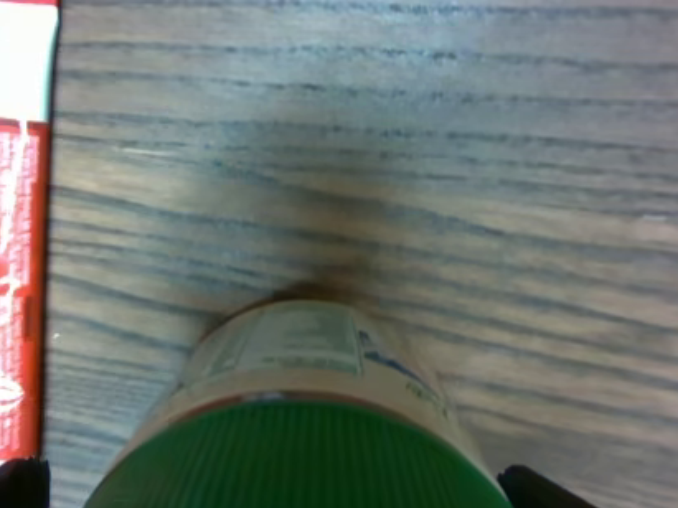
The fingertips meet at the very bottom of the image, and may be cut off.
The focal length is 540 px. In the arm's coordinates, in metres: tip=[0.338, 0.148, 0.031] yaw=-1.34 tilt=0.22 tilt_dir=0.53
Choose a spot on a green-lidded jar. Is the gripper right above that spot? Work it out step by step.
Green-lidded jar: pixel (297, 480)
Spot straight below the gripper: (279, 399)
Offset right in the image ≈ 0.006 m
Offset up in the image ≈ 0.021 m (as if seen from straight overhead; perspective puts the point's pixel below the landing spot)
Image right, in the arm's axes = (cos(yaw), sin(yaw)) = (cos(-1.34), sin(-1.34)) = (0.229, -0.973)
Image up, in the arm's axes = (-sin(yaw), cos(yaw)) = (0.973, 0.229)
Move = offset right * image right + offset up * image up = 0.006 * (0.229, -0.973) + 0.021 * (0.973, 0.229) = (0.022, -0.001) m
Goal = tip + move = (0.338, 0.148) + (0.022, -0.001) = (0.360, 0.147) m
Distance to move = sqrt(0.022^2 + (-0.001)^2) = 0.022 m
Lined up (within 0.02 m)? 0.022 >= 0.02, so no
